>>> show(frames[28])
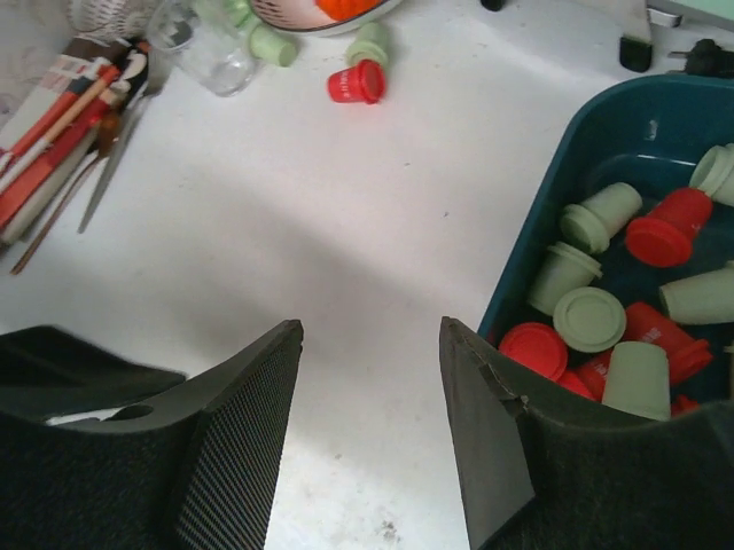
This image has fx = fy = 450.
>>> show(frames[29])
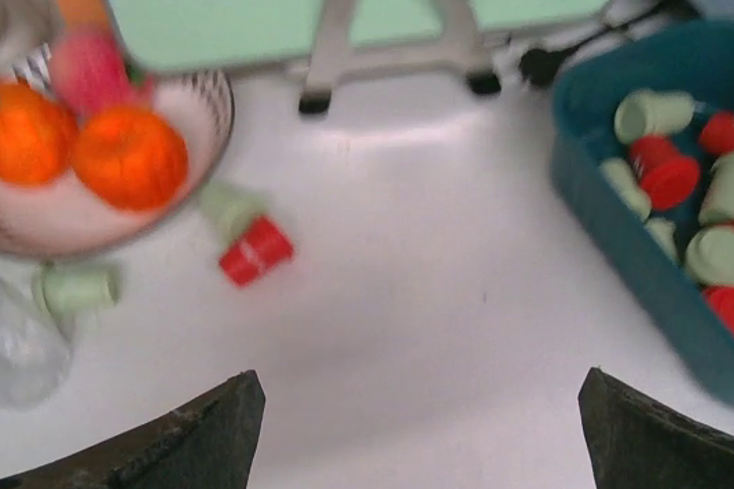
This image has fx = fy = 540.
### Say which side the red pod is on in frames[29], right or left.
right

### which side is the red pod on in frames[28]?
right

